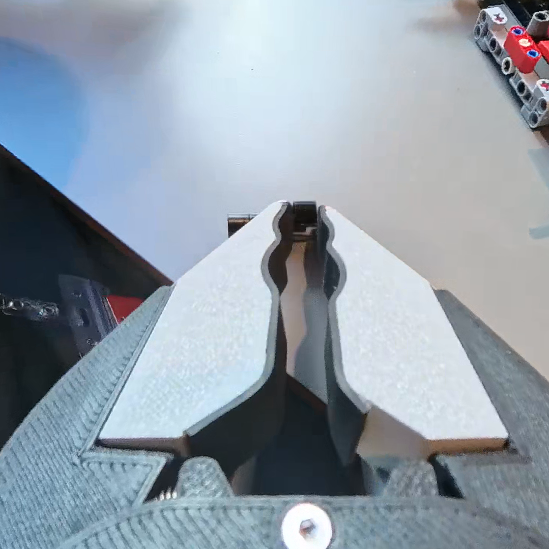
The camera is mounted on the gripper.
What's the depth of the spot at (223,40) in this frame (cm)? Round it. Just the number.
20
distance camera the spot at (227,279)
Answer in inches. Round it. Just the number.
4
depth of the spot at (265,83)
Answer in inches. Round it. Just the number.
7
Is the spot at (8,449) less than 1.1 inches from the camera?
No.
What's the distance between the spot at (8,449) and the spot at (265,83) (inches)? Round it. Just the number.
7
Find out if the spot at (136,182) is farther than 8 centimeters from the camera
Yes.
